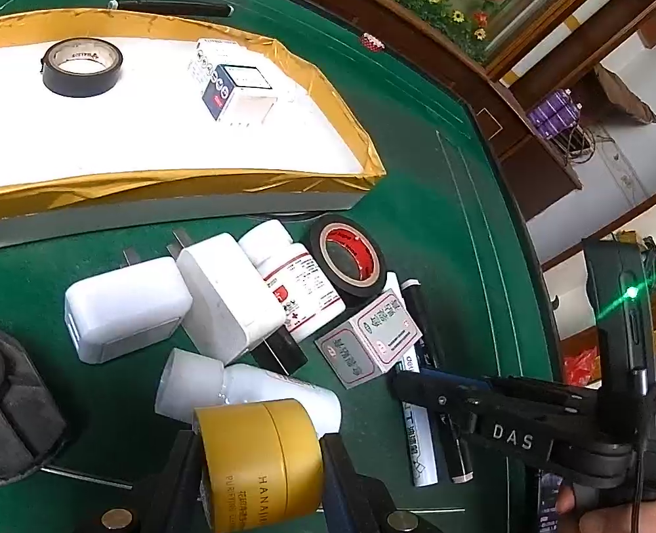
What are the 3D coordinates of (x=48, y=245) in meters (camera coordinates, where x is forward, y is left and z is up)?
(0.165, 0.136, 0.016)

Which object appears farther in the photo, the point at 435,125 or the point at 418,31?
the point at 418,31

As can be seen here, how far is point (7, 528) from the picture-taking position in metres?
0.093

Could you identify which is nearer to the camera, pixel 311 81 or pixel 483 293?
pixel 311 81

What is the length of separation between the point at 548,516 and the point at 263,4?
0.674 meters

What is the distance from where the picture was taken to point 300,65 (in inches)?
12.53

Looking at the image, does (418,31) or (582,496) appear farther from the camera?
(418,31)

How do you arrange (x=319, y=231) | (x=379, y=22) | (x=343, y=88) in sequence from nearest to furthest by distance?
(x=319, y=231), (x=343, y=88), (x=379, y=22)

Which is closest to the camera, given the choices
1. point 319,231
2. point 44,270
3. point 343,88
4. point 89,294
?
point 89,294

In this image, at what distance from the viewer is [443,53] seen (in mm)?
1243

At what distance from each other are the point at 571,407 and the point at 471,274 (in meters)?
0.205

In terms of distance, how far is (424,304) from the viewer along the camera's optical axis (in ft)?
0.947

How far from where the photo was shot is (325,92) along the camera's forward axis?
30.4 cm

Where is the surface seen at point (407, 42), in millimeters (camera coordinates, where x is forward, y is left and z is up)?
(1219, -299, 772)

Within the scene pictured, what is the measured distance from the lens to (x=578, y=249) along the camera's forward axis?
122.0cm

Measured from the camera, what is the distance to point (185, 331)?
181 millimetres

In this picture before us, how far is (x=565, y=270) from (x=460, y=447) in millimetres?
1328

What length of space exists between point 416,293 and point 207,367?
177 mm

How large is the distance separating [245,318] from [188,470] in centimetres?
7.8

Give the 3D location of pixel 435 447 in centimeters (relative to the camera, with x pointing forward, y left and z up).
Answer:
(24.3, -7.6, -11.6)

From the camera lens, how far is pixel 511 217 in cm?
54.3

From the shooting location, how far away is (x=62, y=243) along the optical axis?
0.169 m

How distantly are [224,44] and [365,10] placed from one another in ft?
3.597
